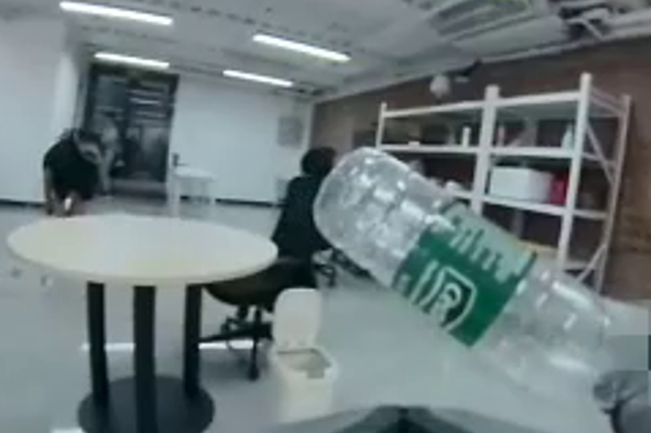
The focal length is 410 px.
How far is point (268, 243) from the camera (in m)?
1.567
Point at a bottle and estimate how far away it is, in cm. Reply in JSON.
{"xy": [456, 268], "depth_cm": 18.1}
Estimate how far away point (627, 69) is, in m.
2.785
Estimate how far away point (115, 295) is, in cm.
247.6
